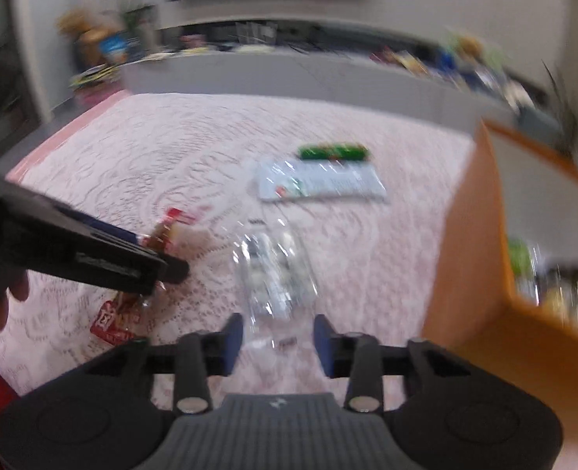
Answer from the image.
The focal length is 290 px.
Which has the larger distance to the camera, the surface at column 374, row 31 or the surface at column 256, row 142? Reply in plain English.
Checking the surface at column 374, row 31 against the surface at column 256, row 142, the farther from the camera turns out to be the surface at column 374, row 31.
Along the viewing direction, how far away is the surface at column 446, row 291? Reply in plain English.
Seen from the camera, the surface at column 446, row 291 lies at a depth of 17.3 centimeters.
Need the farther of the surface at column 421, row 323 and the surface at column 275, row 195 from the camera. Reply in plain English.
Of the surface at column 421, row 323 and the surface at column 275, row 195, the one with the larger depth is the surface at column 275, row 195.
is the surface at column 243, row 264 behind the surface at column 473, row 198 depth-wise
Yes
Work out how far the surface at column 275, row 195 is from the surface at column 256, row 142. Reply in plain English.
Between the surface at column 275, row 195 and the surface at column 256, row 142, the distance is 12.7 centimeters.
